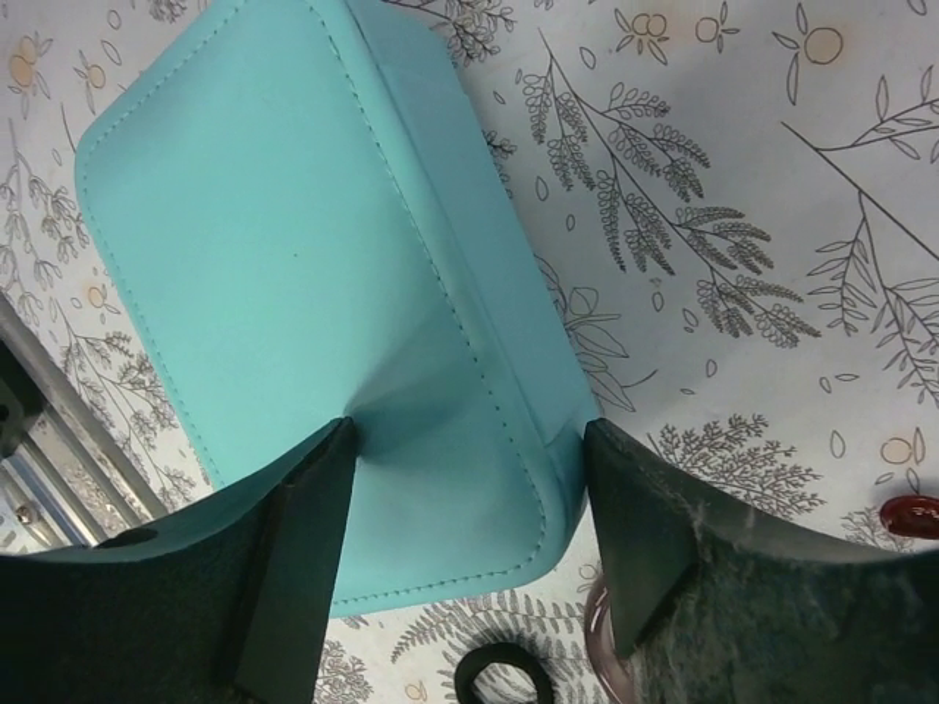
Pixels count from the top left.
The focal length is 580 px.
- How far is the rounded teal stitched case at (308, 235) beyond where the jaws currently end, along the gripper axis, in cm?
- 2.7 cm in the pointing direction.
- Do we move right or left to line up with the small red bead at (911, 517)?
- Right.
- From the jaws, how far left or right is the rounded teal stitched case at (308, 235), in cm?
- Probably 3.8 cm left.
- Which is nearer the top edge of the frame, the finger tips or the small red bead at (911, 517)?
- The finger tips are closer to the top edge than the small red bead at (911, 517).
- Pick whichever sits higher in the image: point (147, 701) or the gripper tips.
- In the image, the gripper tips appear higher than point (147, 701).
